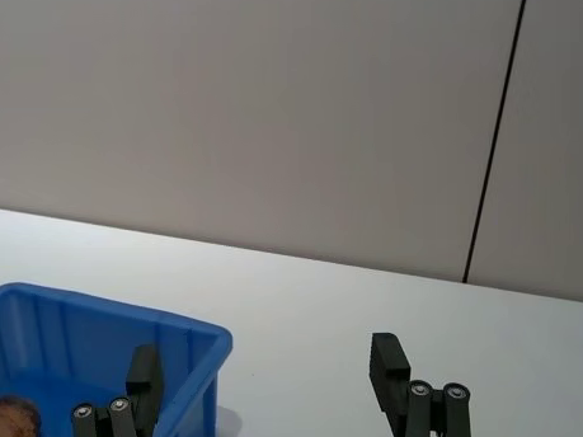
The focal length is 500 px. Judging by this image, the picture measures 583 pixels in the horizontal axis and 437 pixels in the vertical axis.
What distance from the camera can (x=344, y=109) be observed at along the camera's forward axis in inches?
20.29

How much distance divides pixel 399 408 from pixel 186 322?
0.199 meters

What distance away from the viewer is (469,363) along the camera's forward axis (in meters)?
0.417

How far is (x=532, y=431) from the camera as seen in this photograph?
35.2 centimetres

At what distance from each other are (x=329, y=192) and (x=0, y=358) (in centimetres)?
35.1

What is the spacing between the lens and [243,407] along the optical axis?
35.0 centimetres

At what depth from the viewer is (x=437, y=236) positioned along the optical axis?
0.539m

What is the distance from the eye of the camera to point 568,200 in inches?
19.65

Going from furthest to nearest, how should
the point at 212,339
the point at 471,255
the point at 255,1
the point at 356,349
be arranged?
1. the point at 471,255
2. the point at 255,1
3. the point at 356,349
4. the point at 212,339

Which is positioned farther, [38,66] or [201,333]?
[38,66]

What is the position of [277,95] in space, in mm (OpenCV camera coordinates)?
(-15, -127, 523)

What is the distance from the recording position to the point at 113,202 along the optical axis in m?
0.611

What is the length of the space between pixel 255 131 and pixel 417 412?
43.5 cm

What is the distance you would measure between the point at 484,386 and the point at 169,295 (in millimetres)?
286

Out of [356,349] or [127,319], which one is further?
[356,349]

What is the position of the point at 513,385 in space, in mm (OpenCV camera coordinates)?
(171, 129, 396)

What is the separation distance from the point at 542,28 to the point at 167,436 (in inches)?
17.64

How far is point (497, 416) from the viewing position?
364 mm

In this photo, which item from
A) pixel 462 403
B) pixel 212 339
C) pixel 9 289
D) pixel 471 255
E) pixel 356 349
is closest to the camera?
pixel 462 403

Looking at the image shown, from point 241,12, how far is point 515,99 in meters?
0.275

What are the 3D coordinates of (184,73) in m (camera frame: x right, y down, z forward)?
(-0.115, -0.156, 0.531)

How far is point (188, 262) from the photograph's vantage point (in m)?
0.547

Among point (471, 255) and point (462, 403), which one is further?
point (471, 255)
